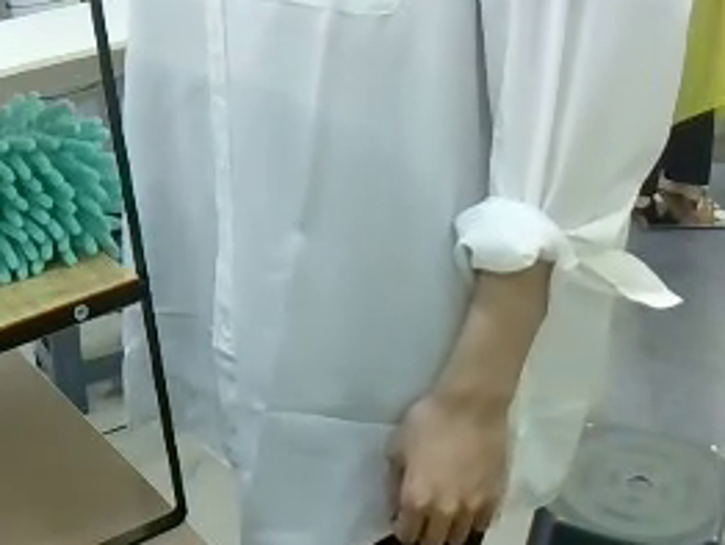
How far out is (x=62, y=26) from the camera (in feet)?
7.195

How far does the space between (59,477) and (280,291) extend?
0.662 ft

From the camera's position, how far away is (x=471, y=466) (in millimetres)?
641

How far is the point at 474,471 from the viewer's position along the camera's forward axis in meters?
0.641

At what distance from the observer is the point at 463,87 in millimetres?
627

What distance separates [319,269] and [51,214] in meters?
0.211

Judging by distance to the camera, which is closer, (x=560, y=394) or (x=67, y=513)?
(x=67, y=513)

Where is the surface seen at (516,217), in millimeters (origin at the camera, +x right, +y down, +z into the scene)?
(94, -34, 600)

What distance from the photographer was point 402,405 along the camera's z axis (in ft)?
2.346

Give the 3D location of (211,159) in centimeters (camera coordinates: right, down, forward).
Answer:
(-11.5, -8.9, 76.4)

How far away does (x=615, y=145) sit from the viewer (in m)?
0.597

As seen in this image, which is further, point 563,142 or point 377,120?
point 377,120

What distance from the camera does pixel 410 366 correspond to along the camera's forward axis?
70.3cm

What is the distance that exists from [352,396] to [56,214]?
0.904 ft

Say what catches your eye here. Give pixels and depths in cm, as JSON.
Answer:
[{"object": "black stool", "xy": [615, 502], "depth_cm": 126.8}, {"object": "white shirt", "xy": [377, 87], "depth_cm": 62.8}]

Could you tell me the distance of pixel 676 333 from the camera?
2.374 meters

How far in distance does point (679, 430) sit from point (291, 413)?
1480mm
